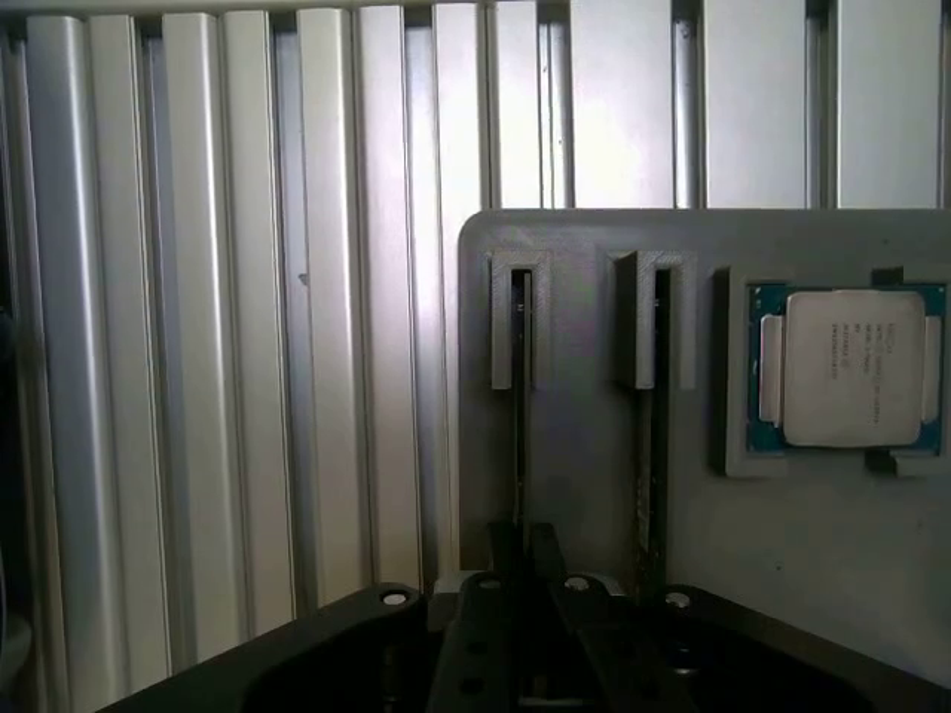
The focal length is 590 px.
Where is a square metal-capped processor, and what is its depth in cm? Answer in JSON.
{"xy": [853, 349], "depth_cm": 15.3}
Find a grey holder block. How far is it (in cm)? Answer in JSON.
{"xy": [507, 260], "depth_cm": 15.4}
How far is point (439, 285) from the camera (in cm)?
17.3
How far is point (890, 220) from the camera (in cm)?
16.5
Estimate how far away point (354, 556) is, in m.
0.176
